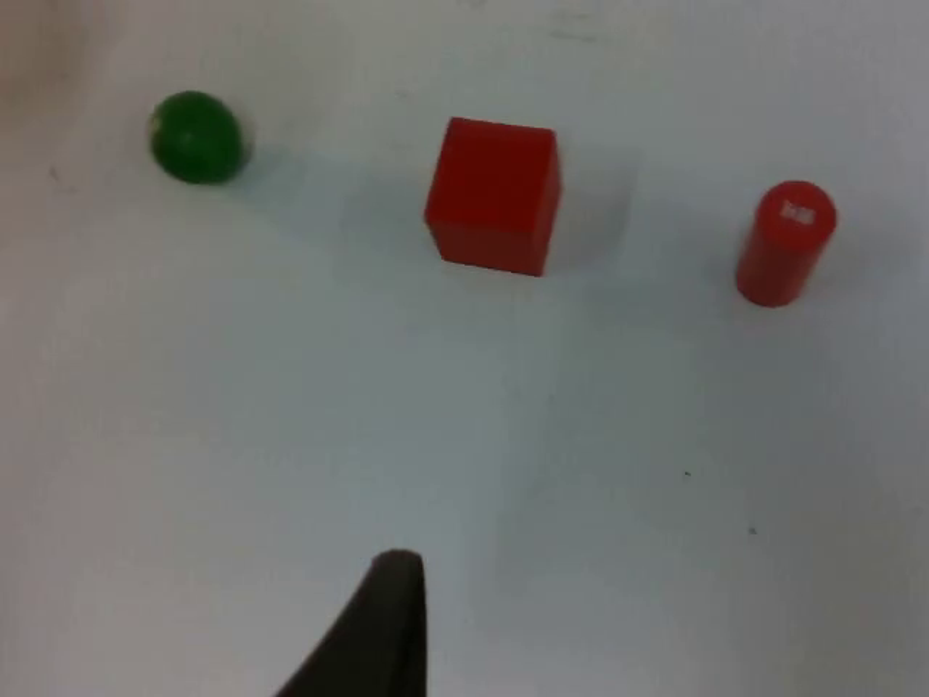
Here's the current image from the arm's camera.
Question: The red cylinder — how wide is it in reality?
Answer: 2.9 cm

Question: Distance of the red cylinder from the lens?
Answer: 33.7 cm

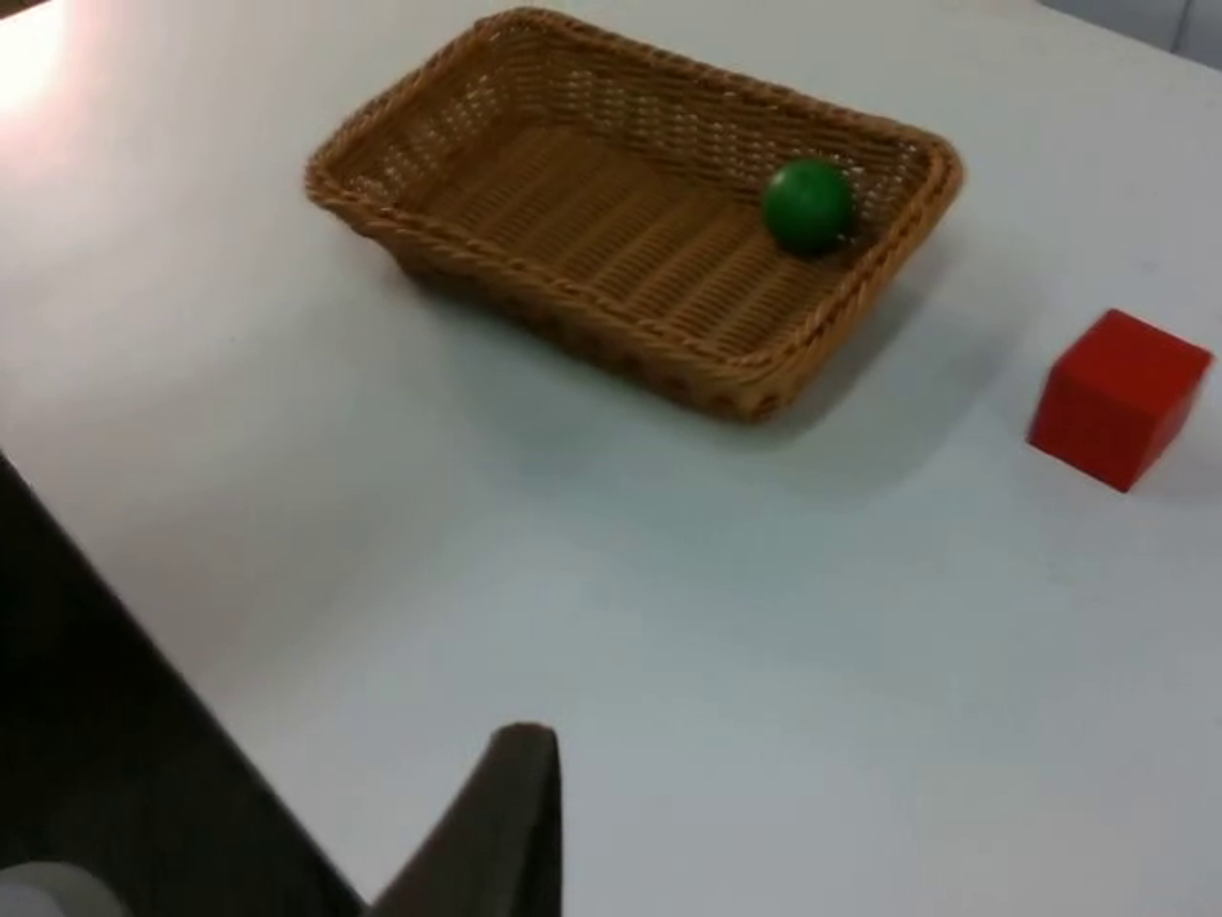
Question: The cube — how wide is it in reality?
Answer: 6.0 cm

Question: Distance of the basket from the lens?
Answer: 63.7 cm

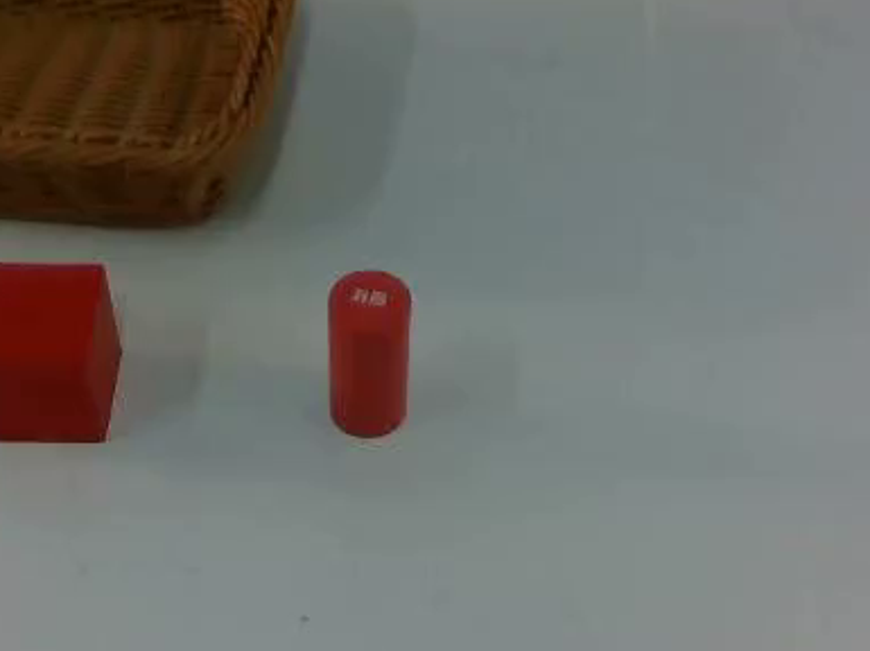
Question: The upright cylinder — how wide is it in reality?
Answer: 2.9 cm

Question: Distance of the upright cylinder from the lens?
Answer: 47.8 cm

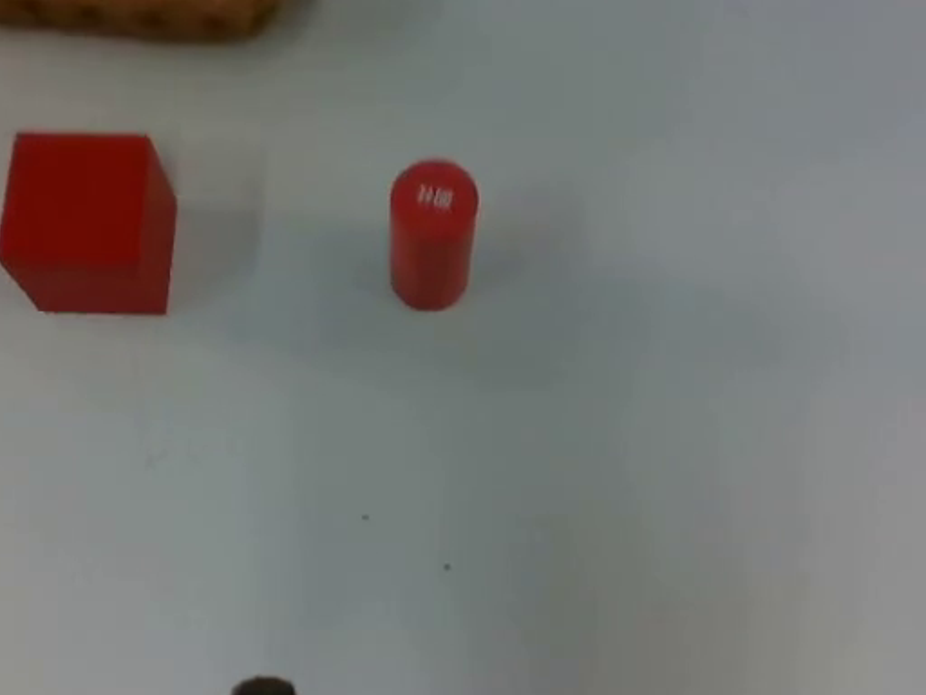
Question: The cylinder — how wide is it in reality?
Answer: 2.7 cm

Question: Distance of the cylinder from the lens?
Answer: 35.6 cm

